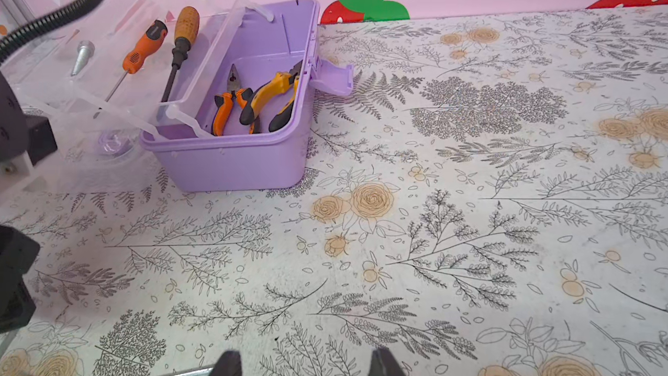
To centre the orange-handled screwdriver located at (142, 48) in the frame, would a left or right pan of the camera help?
left
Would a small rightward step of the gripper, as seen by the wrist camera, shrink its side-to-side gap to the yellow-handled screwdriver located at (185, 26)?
no
